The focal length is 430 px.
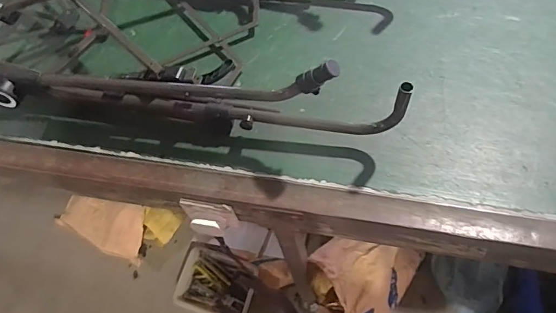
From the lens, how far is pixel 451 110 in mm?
713

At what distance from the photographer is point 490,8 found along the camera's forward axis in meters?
0.813

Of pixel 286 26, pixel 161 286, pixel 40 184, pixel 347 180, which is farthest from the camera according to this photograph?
pixel 161 286

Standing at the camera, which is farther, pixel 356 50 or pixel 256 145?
pixel 356 50

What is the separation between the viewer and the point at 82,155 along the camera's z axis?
737 millimetres

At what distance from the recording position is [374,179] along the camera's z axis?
668mm

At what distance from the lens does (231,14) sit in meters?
0.877

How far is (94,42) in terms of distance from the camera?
86.6 cm

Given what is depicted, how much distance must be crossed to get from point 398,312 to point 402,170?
80.7cm

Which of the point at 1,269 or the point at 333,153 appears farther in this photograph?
the point at 1,269

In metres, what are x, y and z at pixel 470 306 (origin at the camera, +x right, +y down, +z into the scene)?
(0.552, 0.425, 1.251)

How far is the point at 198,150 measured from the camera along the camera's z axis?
73.2 cm

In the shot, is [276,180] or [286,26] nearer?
[276,180]

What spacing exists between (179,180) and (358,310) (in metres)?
0.558

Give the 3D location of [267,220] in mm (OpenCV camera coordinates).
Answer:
(-15, 99, 694)

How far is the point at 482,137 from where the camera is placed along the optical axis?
682mm

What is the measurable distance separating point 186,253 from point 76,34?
0.794 metres

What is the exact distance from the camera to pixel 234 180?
68.7 centimetres

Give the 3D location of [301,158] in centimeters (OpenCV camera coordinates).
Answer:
(4.0, 0.1, 70.7)

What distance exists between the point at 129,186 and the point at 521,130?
643mm

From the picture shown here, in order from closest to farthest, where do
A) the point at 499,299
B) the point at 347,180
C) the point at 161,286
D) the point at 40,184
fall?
the point at 347,180 < the point at 40,184 < the point at 499,299 < the point at 161,286

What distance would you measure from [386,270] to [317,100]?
53.6 cm

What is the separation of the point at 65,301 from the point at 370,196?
119.5 centimetres
